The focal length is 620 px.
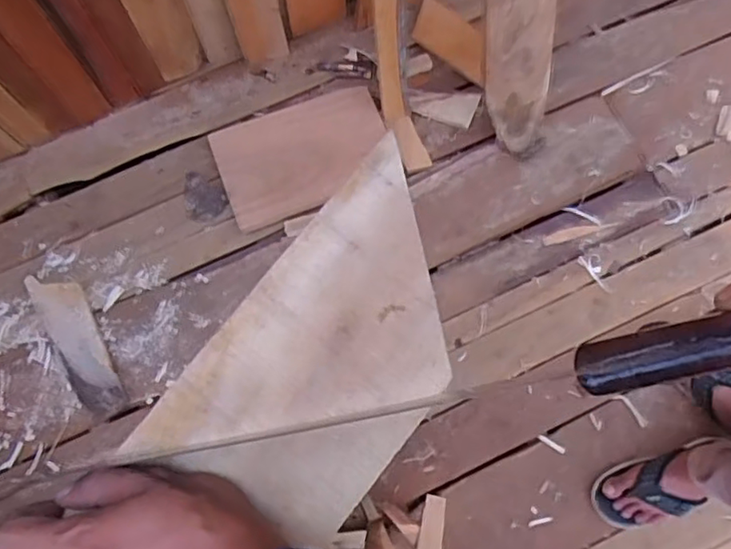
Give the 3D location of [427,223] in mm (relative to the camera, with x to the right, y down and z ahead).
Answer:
(120, -98, 1195)

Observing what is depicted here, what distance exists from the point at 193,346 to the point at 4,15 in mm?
610

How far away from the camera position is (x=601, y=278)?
45.65 inches

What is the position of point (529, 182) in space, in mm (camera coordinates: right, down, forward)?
(320, -179, 1208)

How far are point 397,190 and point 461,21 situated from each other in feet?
3.333

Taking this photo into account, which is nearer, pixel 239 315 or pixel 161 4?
pixel 239 315

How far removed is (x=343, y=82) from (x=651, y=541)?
3.308ft

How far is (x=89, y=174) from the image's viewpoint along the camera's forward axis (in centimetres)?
126.1

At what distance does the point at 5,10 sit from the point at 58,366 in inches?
23.65

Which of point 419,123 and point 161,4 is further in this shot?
point 419,123

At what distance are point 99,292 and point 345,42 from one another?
2.293 feet

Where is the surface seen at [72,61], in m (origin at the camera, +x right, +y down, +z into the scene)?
(-0.516, -0.375, 1.086)

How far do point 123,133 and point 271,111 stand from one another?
0.310 meters

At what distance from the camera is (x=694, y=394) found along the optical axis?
1093mm

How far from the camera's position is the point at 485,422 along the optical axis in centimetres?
110.1

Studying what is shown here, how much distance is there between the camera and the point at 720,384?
3.503ft

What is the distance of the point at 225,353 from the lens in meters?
0.350

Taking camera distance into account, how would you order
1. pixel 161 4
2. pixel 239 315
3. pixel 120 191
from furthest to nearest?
pixel 120 191 > pixel 161 4 > pixel 239 315

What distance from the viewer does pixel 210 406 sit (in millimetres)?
345

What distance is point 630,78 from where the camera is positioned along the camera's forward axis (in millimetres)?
1245

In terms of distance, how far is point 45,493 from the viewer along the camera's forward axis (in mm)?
1083

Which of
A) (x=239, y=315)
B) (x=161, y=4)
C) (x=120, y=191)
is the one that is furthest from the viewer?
(x=120, y=191)
